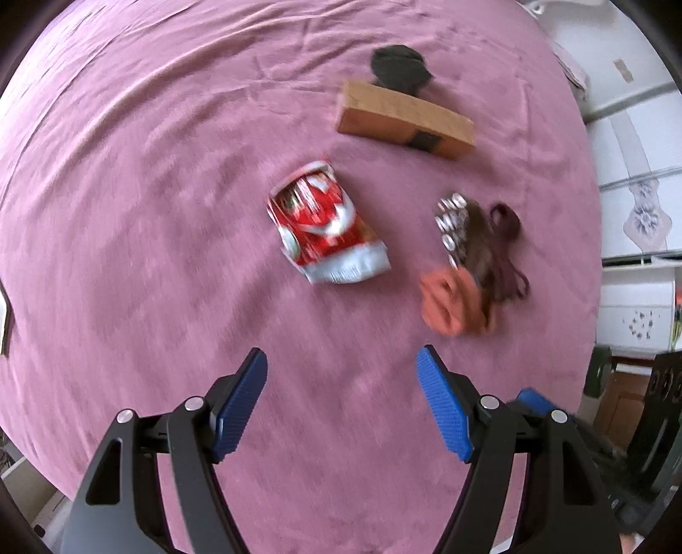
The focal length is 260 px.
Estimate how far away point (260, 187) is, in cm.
17.3
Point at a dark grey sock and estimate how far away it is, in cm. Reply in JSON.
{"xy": [399, 68], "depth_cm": 17.6}
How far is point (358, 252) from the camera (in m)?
0.169
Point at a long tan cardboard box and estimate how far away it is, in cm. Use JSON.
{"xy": [403, 122], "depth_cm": 17.4}
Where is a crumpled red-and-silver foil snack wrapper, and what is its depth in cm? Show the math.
Location: (326, 228)
Opposite edges: (286, 179), (357, 282)
Size in pixels = √((357 − 286)² + (282 − 179)²) = 125 px
Actual size ≈ 8.2 cm
Depth = focal length × actual size / size in pixels = 260 × 8.2 / 125 = 17.1 cm
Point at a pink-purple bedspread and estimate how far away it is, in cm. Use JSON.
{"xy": [149, 239], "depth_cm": 14.8}
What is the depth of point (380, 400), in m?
0.189
